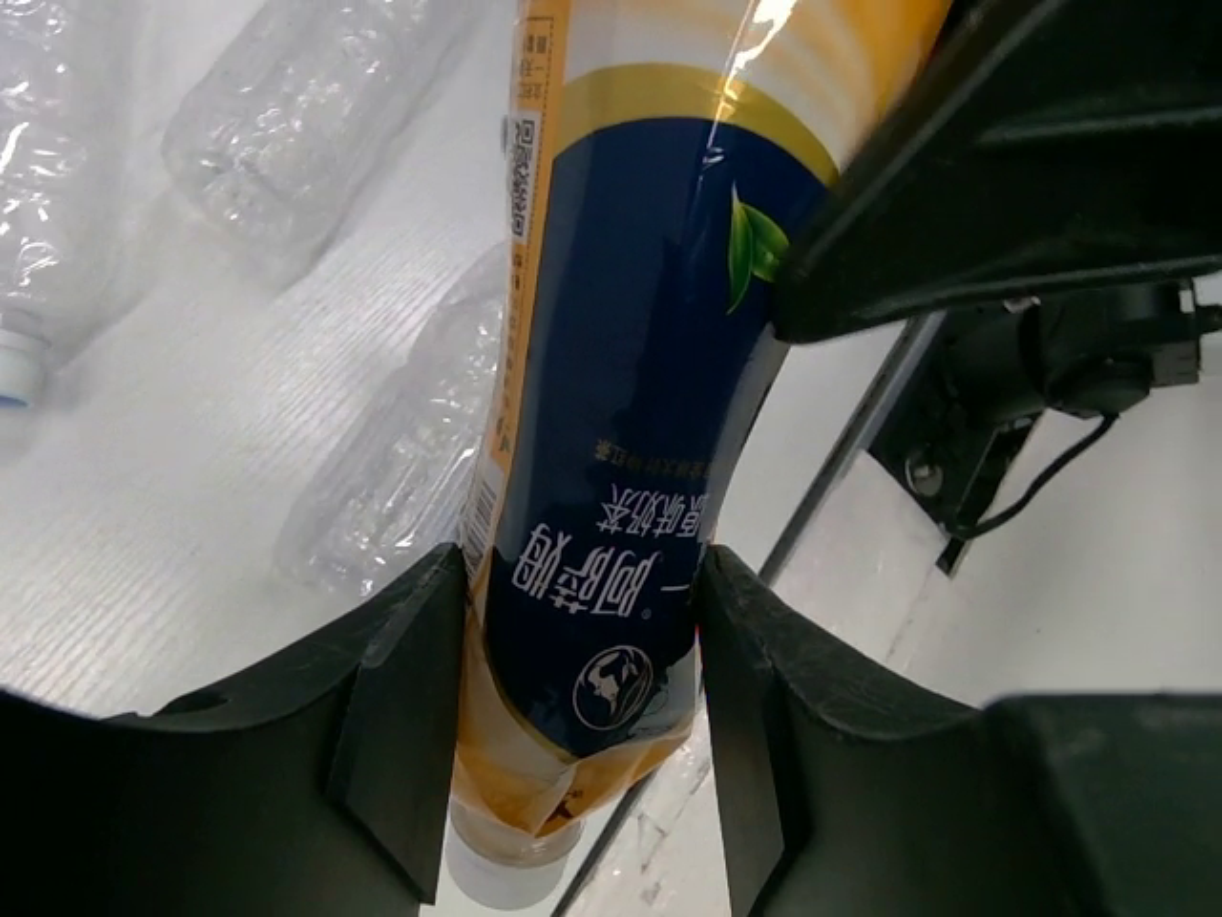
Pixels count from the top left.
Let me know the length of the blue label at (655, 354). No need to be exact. 98mm
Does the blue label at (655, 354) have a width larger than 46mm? no
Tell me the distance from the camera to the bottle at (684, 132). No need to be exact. 92mm
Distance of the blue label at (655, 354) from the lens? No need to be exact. 102mm
